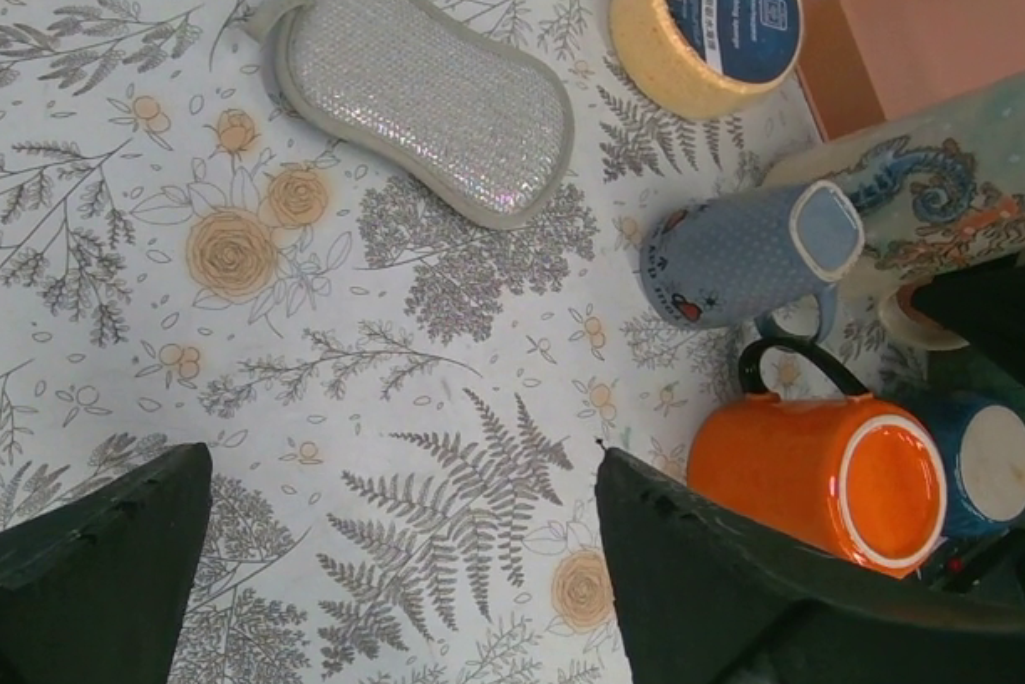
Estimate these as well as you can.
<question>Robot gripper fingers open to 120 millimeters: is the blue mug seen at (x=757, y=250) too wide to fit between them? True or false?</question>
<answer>false</answer>
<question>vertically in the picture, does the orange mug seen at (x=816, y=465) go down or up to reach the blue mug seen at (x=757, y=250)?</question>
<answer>up</answer>
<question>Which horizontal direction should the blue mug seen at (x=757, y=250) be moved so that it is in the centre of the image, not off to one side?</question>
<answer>left</answer>
